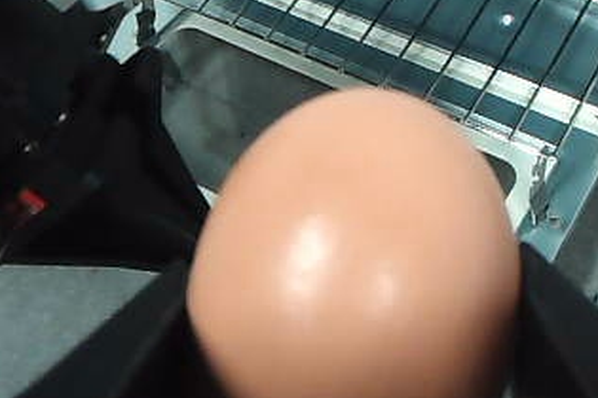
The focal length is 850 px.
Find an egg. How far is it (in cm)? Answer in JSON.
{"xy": [355, 275], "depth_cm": 9.1}
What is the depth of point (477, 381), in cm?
9.5
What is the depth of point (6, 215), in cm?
27.5
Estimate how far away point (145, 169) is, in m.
0.313
